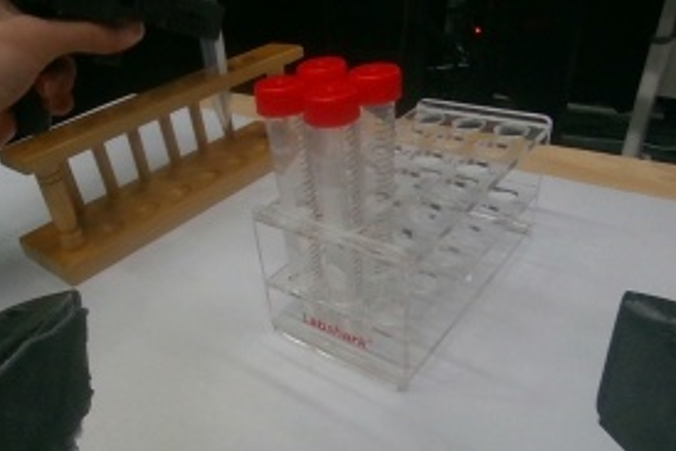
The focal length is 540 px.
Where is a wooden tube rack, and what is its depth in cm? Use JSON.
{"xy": [102, 227], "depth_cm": 36.7}
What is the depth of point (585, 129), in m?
1.878
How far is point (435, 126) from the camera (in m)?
0.304
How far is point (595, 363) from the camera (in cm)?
24.2
